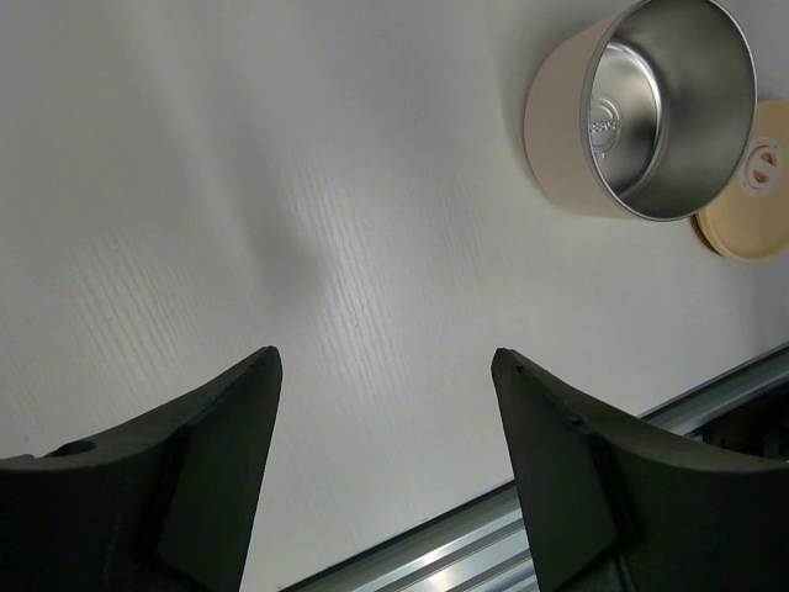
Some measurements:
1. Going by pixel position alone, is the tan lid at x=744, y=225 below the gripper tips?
No.
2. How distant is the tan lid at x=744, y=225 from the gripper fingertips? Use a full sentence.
The tan lid at x=744, y=225 lies roughly 33.7 centimetres from the fingertips.
